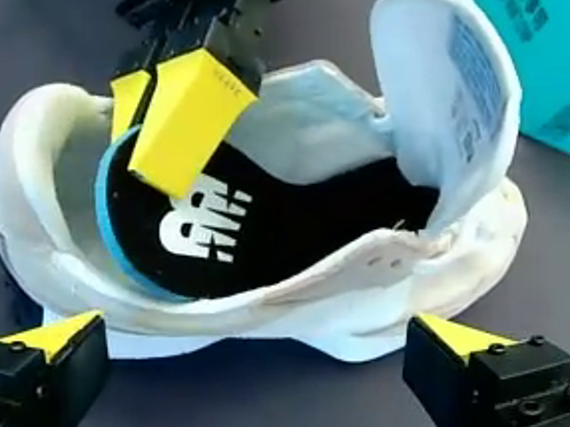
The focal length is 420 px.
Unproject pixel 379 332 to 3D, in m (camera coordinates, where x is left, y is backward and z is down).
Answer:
(-0.046, -0.196, 0.058)

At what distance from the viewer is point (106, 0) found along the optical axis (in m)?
0.267

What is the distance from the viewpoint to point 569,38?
29.6cm

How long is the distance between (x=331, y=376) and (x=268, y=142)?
133 mm

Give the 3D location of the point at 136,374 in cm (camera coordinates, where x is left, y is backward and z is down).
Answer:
(7.0, -18.4, 7.9)

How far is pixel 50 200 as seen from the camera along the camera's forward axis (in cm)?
10.6

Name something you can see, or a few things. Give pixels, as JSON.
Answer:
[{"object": "sneaker", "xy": [250, 322]}]

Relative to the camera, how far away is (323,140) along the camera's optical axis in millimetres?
159

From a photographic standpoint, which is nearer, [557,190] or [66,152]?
[66,152]

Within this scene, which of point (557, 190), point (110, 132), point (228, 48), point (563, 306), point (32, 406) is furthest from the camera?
point (557, 190)

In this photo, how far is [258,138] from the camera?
0.156m

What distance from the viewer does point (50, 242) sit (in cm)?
10.8

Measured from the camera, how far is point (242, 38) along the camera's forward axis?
114 mm

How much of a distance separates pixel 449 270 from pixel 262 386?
0.359ft

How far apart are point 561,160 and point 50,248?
45.4 centimetres

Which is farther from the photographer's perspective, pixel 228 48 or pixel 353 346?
pixel 353 346

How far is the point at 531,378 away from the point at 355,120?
0.370 feet

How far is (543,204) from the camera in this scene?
13.15 inches
